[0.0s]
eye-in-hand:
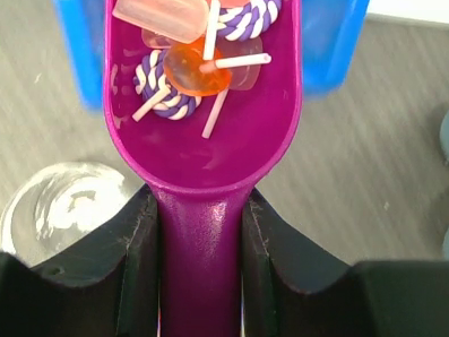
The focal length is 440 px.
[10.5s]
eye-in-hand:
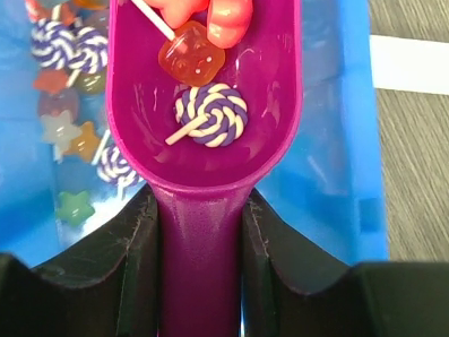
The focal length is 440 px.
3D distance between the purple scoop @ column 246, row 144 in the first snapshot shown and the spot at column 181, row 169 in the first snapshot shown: 0.021 m
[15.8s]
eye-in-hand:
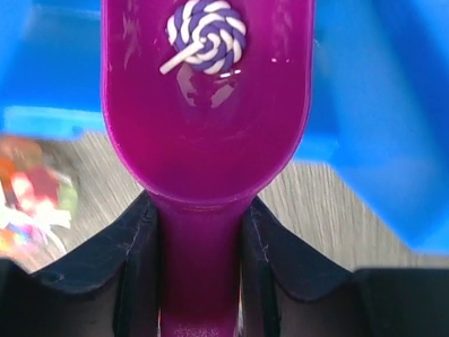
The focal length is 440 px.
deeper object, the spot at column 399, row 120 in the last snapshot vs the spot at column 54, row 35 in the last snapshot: The spot at column 54, row 35 in the last snapshot
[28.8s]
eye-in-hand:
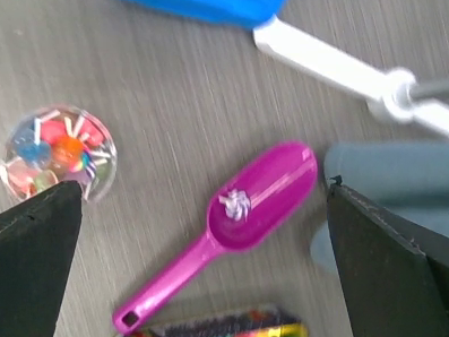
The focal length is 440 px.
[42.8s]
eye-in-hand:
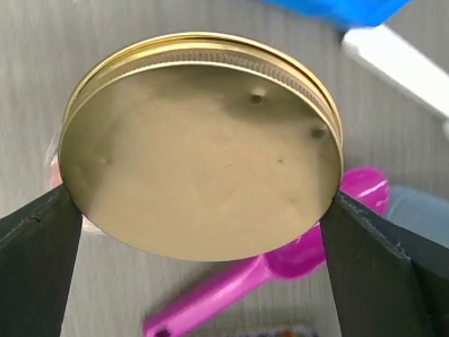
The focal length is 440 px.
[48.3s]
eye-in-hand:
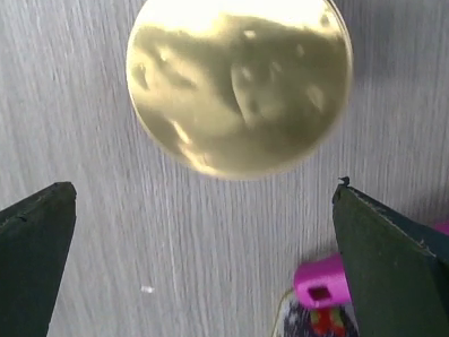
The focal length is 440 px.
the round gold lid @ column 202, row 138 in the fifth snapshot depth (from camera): 0.117 m
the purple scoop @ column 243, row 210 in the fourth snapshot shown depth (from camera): 0.427 m
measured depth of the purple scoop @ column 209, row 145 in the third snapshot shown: 0.127 m
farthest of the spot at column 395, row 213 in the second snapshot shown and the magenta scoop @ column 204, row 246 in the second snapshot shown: The spot at column 395, row 213 in the second snapshot shown
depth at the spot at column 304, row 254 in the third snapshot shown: 0.089 m
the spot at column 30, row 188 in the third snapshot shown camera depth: 0.205 m
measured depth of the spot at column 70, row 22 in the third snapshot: 0.182 m
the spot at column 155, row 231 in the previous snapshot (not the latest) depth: 0.138 m
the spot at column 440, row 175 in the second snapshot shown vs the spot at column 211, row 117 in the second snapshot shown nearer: The spot at column 211, row 117 in the second snapshot shown
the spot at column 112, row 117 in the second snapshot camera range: 0.119 m
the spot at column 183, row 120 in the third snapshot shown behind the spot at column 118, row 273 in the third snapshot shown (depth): 0.055 m
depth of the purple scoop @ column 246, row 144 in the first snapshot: 0.131 m
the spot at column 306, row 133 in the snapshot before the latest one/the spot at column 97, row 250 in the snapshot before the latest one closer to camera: The spot at column 306, row 133 in the snapshot before the latest one
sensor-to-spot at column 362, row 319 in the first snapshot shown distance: 0.042 m
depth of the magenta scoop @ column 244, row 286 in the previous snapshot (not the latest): 0.352 m
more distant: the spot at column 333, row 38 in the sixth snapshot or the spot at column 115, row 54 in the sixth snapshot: The spot at column 115, row 54 in the sixth snapshot
